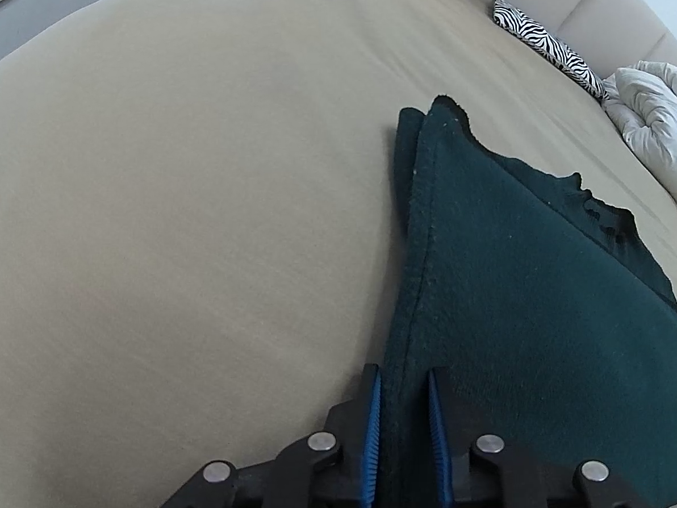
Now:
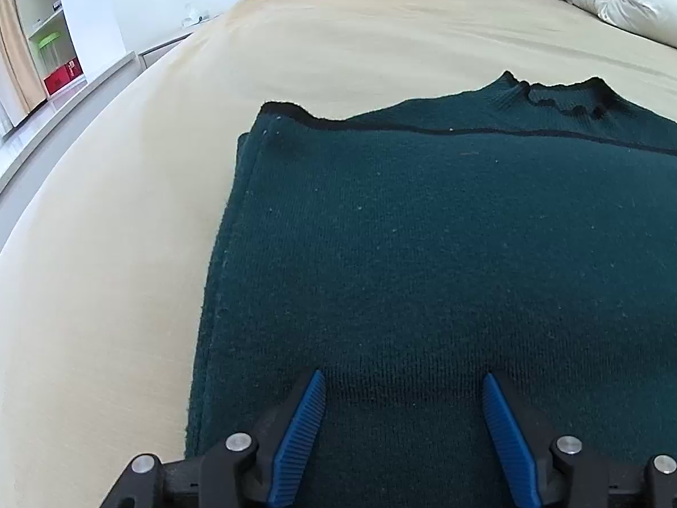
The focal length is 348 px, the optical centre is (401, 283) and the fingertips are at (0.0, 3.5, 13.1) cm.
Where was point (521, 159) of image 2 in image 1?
[587, 256]
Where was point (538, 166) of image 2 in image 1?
[595, 266]
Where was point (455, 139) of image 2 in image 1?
[555, 216]
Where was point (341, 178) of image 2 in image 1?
[492, 202]
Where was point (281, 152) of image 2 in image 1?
[452, 151]
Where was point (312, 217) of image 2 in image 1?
[481, 231]
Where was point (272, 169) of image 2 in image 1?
[448, 163]
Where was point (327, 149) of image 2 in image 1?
[482, 169]
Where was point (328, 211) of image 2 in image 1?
[491, 232]
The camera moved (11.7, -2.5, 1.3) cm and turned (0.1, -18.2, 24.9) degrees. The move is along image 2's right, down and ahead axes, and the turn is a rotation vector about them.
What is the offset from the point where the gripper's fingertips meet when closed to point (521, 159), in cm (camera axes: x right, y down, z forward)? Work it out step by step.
Same point in image 1: (587, 256)
Lens distortion: too large to triangulate
Depth ≈ 16.9 cm
Right of the camera ≈ 6.4 cm
Down from the camera ≈ -6.6 cm
From the fingertips = (right, down, depth) - fingertips = (6.4, -6.6, 16.9) - (0.0, 3.5, 13.1) = (6.4, -10.1, 3.8) cm
Between the fingers? no
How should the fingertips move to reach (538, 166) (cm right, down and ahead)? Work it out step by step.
Same point in image 1: (595, 266)
Lens distortion: too large to triangulate
Depth ≈ 16.5 cm
Right of the camera ≈ 7.1 cm
Down from the camera ≈ -6.1 cm
From the fingertips = (right, down, depth) - fingertips = (7.1, -6.1, 16.5) - (0.0, 3.5, 13.1) = (7.1, -9.6, 3.4) cm
Between the fingers? no
